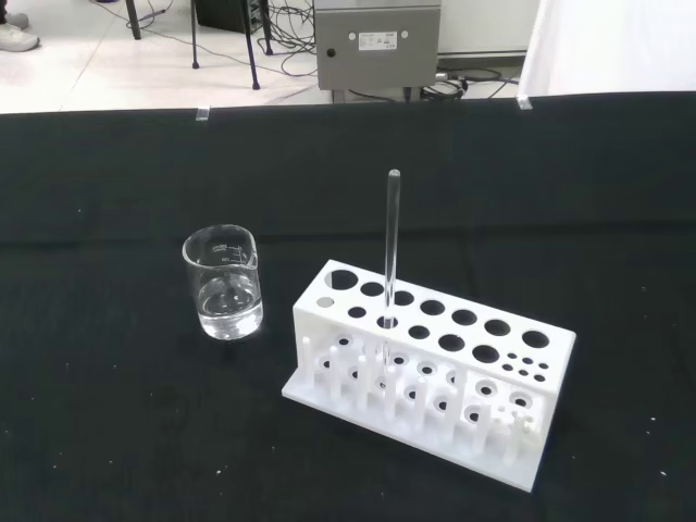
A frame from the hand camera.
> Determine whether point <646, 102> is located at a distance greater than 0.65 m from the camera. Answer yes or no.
Yes.
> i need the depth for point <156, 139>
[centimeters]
Roughly 97.5 cm.
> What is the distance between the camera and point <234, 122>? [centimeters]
Roughly 101.2 cm.
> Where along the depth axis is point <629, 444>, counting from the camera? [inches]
Roughly 22.4 in.
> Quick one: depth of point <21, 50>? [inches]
Roughly 120.5 in.
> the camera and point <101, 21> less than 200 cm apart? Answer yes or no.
No.
